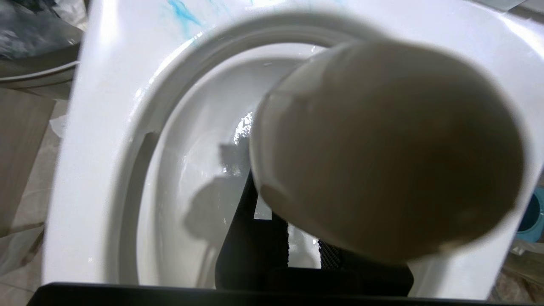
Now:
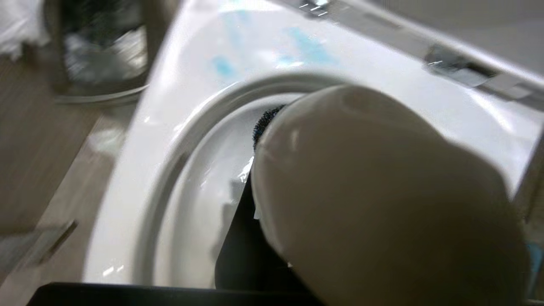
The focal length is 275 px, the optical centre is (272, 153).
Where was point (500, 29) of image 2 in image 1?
out of view
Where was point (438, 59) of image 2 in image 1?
out of view
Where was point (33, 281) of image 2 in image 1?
[19, 283]
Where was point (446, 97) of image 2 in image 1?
[474, 26]
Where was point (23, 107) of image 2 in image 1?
out of view
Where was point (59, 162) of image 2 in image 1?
[21, 155]
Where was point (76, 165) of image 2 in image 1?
[43, 156]
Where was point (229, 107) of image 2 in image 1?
[200, 65]
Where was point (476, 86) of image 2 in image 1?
[512, 8]
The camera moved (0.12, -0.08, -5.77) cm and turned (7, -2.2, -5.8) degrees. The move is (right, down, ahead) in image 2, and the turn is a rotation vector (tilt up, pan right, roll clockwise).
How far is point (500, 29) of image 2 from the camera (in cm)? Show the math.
Same point in image 1: out of view, so can't triangulate
Depth ≈ 21.6 cm
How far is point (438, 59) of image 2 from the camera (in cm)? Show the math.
Same point in image 1: out of view, so can't triangulate
Depth ≈ 26.9 cm
